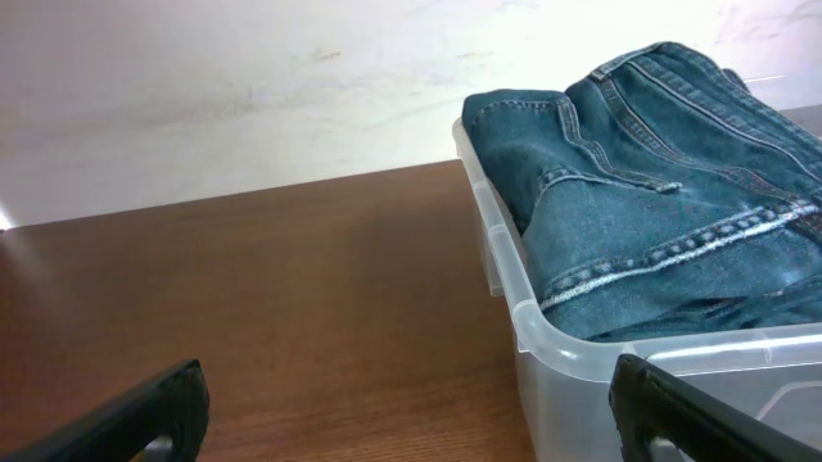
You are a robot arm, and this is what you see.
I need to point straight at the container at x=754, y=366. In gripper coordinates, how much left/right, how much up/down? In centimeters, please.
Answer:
You'd move 12.2 cm to the right and 3.4 cm down.
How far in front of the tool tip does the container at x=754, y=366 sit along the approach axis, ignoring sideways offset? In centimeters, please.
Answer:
About 4.0 cm along the axis.
